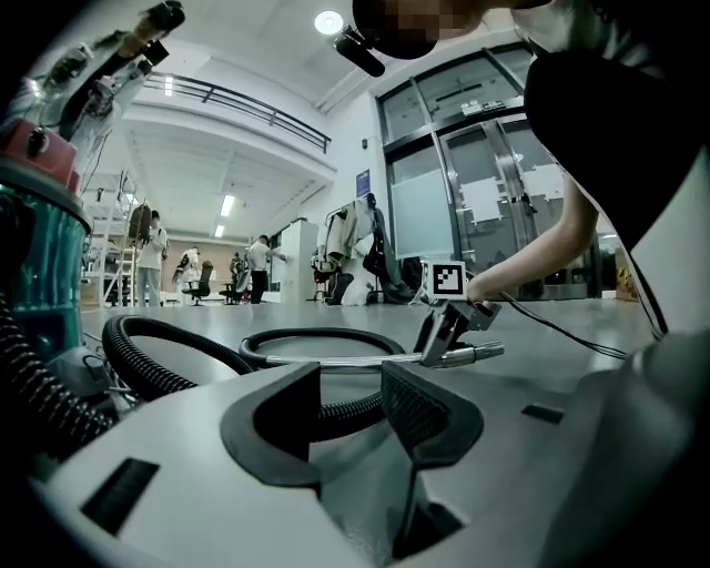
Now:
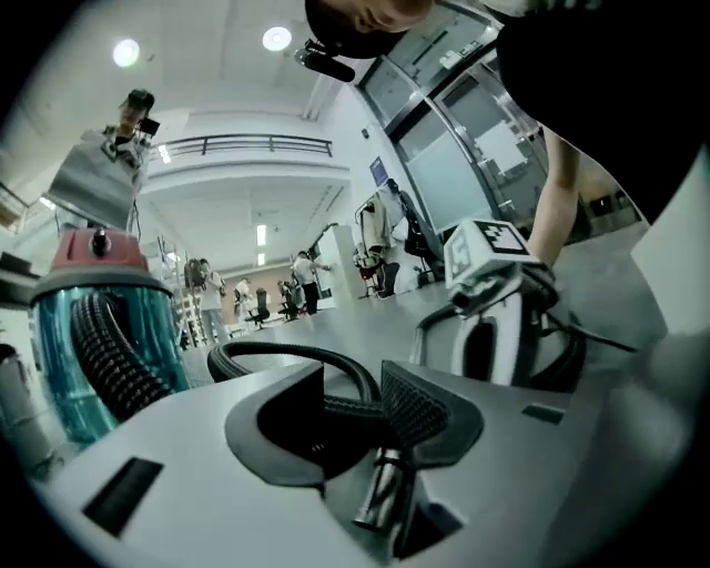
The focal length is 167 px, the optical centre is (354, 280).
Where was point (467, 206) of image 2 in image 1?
[432, 243]
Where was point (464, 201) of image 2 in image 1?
[431, 237]
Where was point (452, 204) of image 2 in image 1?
[419, 236]
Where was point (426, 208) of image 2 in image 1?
[395, 231]
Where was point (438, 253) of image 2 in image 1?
[393, 277]
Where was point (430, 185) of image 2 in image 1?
[403, 212]
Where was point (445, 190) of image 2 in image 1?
[415, 219]
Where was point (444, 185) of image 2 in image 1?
[415, 214]
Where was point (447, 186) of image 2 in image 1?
[418, 216]
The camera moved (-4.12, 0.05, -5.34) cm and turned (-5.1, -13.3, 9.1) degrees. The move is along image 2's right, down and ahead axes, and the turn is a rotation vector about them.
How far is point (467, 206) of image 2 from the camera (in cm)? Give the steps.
In image 1: (432, 243)
Lens distortion: too large to triangulate
Estimated depth ≈ 183.7 cm
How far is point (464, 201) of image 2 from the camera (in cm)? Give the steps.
In image 1: (431, 237)
Lens distortion: too large to triangulate
Estimated depth ≈ 184.7 cm
